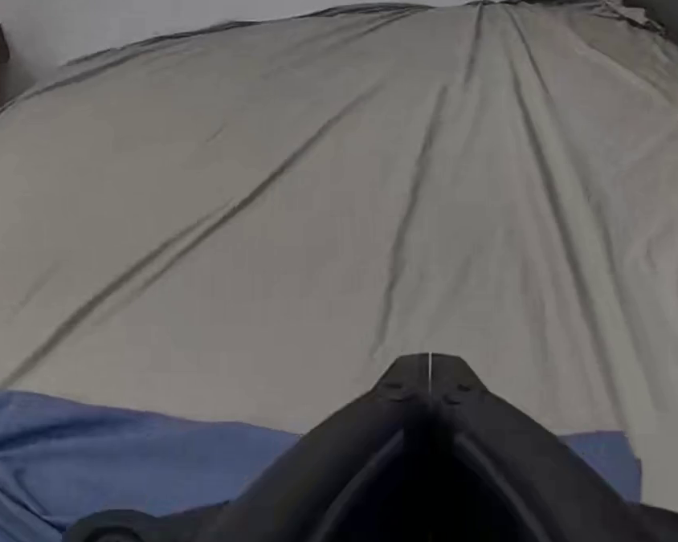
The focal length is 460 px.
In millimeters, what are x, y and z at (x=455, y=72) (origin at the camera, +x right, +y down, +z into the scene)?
(208, -359, 755)

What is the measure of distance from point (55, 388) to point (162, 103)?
670mm

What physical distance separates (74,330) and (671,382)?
58.2 centimetres

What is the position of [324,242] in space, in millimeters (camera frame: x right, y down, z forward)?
(-16, -30, 501)

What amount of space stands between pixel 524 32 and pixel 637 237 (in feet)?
2.263

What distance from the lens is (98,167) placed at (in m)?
0.742

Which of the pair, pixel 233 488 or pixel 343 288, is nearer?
pixel 233 488

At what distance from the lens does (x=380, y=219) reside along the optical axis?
1.665ft

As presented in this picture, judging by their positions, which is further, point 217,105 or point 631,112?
point 217,105

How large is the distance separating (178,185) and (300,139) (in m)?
0.194

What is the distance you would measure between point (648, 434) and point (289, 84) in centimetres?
81.4

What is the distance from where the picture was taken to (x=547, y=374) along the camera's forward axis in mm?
337

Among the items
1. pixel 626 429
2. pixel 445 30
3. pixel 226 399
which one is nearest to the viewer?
pixel 626 429

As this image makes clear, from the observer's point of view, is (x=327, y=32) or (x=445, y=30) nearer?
(x=445, y=30)

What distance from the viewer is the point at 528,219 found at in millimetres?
459

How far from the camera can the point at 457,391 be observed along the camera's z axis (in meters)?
0.096

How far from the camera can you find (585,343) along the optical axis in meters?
0.344

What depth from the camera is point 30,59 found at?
146.7cm

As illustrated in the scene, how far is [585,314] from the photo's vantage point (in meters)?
0.363

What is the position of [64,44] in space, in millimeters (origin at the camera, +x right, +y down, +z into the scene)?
(-1079, -766, 1405)

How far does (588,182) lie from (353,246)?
28.7 cm

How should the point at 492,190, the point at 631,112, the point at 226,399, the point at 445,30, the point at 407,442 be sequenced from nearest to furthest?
the point at 407,442, the point at 226,399, the point at 492,190, the point at 631,112, the point at 445,30

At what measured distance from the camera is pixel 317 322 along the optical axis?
427 millimetres
